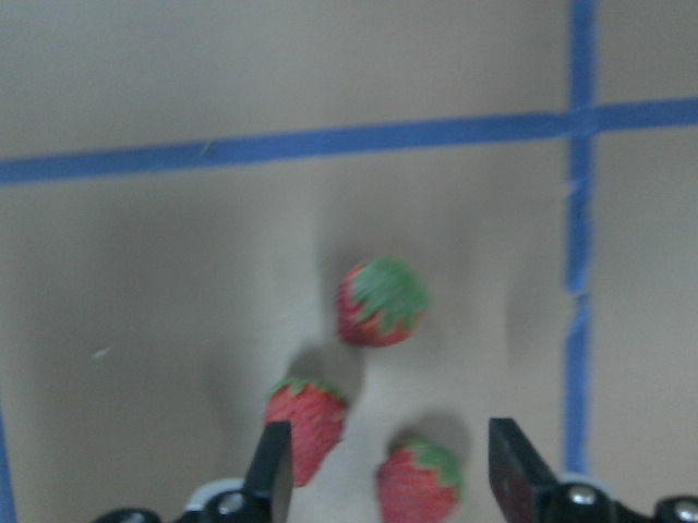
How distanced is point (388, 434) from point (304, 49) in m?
0.167

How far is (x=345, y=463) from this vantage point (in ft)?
0.732

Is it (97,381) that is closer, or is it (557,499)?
(557,499)

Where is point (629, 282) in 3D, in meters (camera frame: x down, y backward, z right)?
(0.008, -0.216, 0.119)

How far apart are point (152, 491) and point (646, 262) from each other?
0.237 m

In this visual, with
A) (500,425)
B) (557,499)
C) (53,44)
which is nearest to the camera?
(557,499)

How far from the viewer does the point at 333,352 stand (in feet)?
0.715

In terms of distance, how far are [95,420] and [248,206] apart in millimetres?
116

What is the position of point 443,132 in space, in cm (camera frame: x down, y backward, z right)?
(-5.4, -20.8, 3.8)

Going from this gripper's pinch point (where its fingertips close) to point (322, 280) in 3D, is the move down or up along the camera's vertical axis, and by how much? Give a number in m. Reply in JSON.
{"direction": "up", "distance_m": 0.050}

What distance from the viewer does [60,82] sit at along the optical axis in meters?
0.207

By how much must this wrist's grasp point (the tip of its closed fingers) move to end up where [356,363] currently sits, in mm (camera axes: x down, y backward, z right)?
(-15, -58, -10)

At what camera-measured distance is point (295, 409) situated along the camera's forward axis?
0.674 ft

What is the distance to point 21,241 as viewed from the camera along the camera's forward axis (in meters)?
0.213

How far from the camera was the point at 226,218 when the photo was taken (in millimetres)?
212

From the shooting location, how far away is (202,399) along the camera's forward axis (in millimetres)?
220

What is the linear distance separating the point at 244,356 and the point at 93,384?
2.65 inches

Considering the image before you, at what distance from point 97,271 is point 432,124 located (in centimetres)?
15.4

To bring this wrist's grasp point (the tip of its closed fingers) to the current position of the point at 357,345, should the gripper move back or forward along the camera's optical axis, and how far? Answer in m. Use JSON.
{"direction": "forward", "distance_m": 0.053}

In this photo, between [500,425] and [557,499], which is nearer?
[557,499]

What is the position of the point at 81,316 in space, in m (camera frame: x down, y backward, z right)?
(0.023, -0.216, -0.115)

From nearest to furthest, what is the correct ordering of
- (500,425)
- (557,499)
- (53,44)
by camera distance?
(557,499) < (500,425) < (53,44)

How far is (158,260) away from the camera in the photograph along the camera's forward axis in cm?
21.4

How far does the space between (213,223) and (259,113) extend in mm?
49

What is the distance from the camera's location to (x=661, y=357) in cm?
21.9

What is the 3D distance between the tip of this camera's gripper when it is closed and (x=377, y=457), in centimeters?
6.8
